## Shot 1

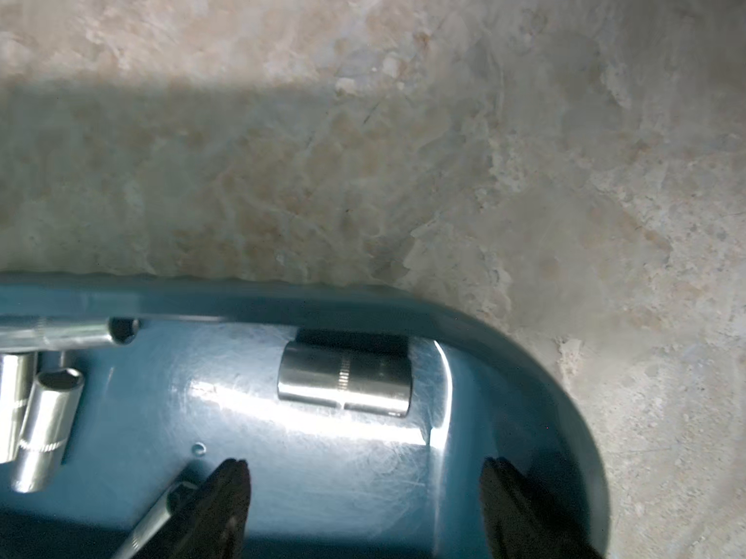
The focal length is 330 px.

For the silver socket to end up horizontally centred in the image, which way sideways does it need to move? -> right
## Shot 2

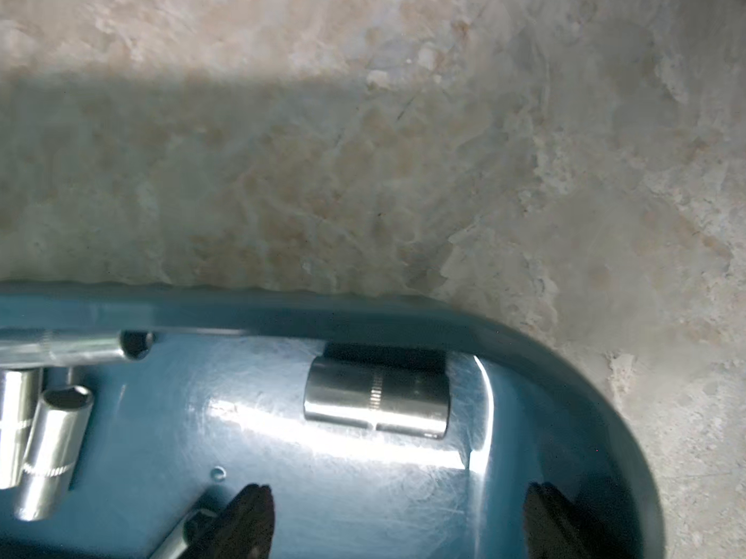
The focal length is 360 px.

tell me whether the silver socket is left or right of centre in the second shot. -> left
